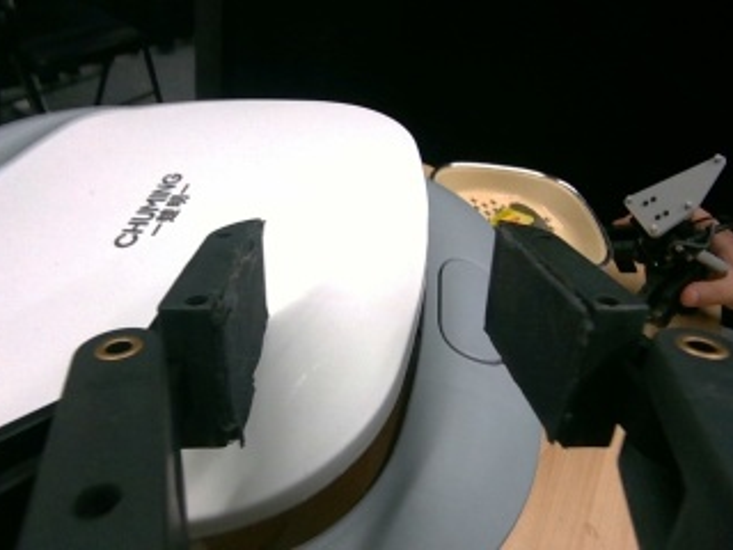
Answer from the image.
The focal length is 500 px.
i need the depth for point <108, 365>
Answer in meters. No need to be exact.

0.07

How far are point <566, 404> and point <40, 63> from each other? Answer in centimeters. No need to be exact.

182

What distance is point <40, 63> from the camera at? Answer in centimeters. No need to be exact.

144

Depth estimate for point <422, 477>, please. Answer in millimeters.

111

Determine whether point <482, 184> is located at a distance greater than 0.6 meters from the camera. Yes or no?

no

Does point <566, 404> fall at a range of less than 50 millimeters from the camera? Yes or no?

no

